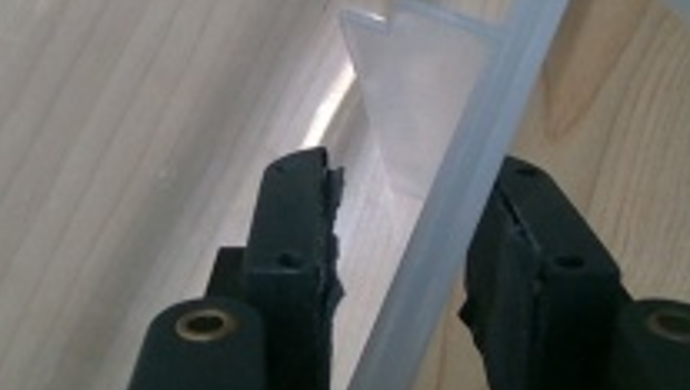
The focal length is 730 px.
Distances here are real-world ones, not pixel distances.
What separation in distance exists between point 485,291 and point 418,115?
3.18 inches

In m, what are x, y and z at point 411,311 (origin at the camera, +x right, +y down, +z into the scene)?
(0.008, 0.014, 0.086)

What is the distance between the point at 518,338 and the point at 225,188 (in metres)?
0.109

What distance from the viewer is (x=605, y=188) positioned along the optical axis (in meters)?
0.168

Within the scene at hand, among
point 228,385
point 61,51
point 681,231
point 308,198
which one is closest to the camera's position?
point 228,385

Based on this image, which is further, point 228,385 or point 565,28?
point 565,28

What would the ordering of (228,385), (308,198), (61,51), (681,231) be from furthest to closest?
(61,51)
(681,231)
(308,198)
(228,385)

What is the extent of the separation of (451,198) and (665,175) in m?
0.104

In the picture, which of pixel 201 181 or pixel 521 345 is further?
pixel 201 181

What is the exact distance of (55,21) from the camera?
0.192 meters

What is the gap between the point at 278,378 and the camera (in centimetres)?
7.8

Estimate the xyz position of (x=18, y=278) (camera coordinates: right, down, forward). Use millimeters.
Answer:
(-81, 21, 179)

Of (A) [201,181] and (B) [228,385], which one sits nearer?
(B) [228,385]

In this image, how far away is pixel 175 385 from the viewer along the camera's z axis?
64 millimetres

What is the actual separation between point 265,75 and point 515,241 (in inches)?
4.36

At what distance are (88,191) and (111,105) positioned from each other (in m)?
0.023

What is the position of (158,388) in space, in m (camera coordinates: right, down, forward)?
(-0.016, 0.017, 0.064)

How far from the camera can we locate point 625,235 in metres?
0.165

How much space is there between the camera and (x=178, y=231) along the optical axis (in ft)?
0.579

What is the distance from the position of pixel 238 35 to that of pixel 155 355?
5.12 inches

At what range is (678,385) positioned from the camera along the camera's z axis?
6.4 cm

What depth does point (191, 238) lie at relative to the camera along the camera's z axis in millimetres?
176

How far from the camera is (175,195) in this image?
0.179m
